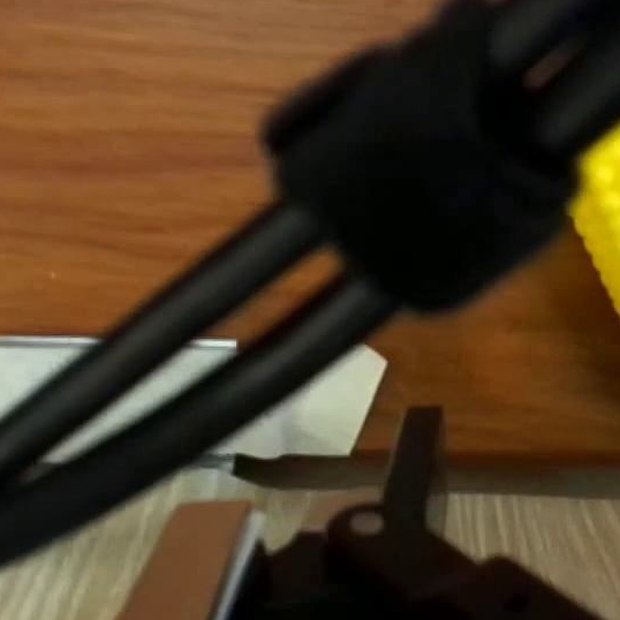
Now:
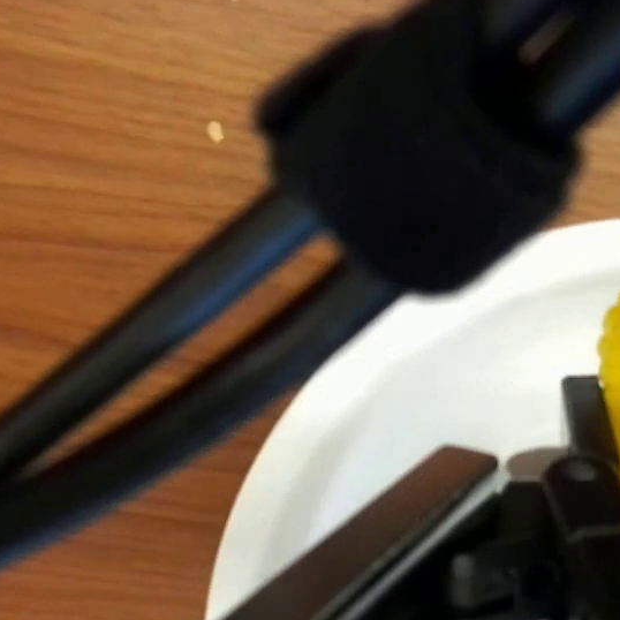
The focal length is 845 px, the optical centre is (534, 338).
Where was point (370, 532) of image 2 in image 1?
on the gripper
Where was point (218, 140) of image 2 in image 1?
out of view
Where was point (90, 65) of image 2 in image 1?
out of view
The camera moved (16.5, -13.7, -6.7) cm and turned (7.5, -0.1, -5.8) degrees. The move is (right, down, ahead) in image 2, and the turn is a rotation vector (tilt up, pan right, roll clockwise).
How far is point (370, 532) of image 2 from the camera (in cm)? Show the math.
Same point in image 1: it moves with the camera, so can't triangulate
Estimated depth ≈ 11.2 cm
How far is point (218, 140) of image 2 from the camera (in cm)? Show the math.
Same point in image 1: out of view, so can't triangulate
Estimated depth ≈ 23.8 cm
